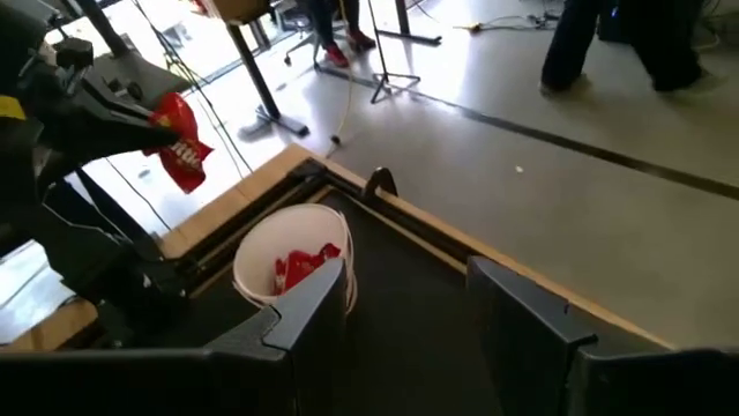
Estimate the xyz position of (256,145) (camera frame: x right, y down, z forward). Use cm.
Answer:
(-81.3, -42.8, 254.3)

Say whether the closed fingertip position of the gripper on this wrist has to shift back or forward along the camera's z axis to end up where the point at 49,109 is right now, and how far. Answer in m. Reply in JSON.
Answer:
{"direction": "forward", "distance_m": 0.163}

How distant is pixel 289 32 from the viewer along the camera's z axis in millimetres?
3338

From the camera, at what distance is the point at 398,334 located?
480 mm

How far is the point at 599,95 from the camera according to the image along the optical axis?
2094 mm

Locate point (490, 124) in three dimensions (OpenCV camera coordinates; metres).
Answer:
(0.646, -0.477, 2.132)

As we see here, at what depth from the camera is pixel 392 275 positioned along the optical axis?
1.788ft

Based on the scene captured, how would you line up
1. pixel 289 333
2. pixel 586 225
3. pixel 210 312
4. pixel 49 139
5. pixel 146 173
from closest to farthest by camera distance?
pixel 289 333 → pixel 49 139 → pixel 210 312 → pixel 586 225 → pixel 146 173

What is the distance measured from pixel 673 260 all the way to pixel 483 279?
165.0cm

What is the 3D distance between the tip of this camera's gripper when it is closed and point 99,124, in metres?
0.308

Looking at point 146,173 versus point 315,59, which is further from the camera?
point 315,59

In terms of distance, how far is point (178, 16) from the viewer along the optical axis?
2956 millimetres

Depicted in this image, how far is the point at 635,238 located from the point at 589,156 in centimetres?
50.5

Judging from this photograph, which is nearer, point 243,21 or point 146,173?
point 243,21

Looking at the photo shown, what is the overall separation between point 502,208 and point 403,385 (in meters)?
1.387

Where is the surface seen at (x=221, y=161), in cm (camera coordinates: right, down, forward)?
(-103.0, -31.0, 247.4)

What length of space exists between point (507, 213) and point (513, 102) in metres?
0.887

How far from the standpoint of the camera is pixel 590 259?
1427mm

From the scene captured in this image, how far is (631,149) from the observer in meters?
1.763

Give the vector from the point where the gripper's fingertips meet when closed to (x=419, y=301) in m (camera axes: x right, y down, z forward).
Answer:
(0.048, 0.107, 0.397)

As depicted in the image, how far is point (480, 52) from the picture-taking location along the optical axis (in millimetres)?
2718

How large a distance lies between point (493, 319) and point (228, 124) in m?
3.015

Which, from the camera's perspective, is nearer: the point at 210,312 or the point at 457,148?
the point at 210,312

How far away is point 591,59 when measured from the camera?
7.723 ft

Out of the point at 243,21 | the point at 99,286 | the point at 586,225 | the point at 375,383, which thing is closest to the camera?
the point at 375,383

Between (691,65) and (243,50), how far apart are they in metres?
2.551

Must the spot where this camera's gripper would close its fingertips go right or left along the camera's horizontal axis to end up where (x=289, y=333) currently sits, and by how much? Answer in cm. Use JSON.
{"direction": "left", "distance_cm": 2.5}
